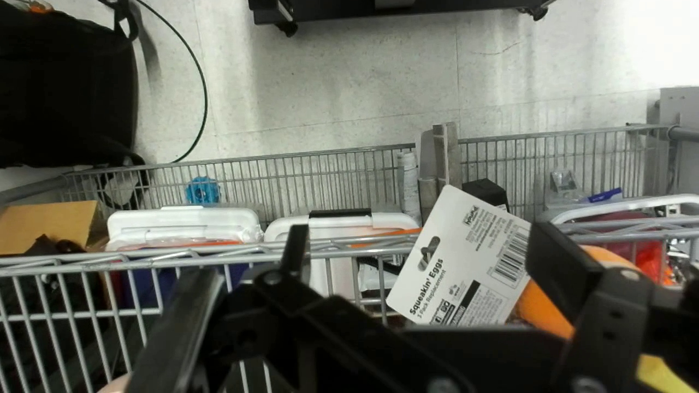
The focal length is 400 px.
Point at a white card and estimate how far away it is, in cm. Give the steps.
Position in the image: (458, 262)
Edges: (415, 243), (519, 297)
Apparent span = √((519 − 415)² + (297 − 243)²) = 117 px
True span ≈ 7.5 cm
Distance from the camera = focal length × true span ÷ apparent span = 400 × 7.5 ÷ 117 = 25.6 cm
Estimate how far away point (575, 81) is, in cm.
92.2
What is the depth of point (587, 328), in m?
0.09
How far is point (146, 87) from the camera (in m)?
1.00
